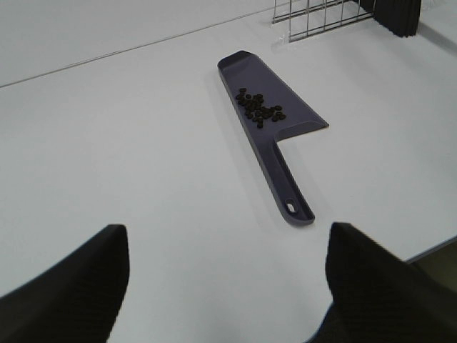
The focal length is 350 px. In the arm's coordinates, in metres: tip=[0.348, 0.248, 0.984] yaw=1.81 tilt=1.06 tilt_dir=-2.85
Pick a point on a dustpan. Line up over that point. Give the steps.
Dustpan: at (285, 181)
Where the gripper would land: below the picture
Offset right in the picture ≈ 0.057 m
Offset up in the picture ≈ 0.209 m
Picture right, in the arm's axes = (cos(yaw), sin(yaw)) = (cos(1.81), sin(1.81)) = (-0.237, 0.972)
Picture up, in the arm's axes = (-sin(yaw), cos(yaw)) = (-0.972, -0.237)
Move = offset right × picture right + offset up × picture up = 0.057 × (-0.237, 0.972) + 0.209 × (-0.972, -0.237) = (-0.217, 0.006) m
Target = tip + move = (0.348, 0.248) + (-0.217, 0.006) = (0.131, 0.254) m
Length of the move = √((-0.217)² + 0.006²) = 0.217 m
Already lined up (within 0.02 m)? 0.217 ≥ 0.02, so no
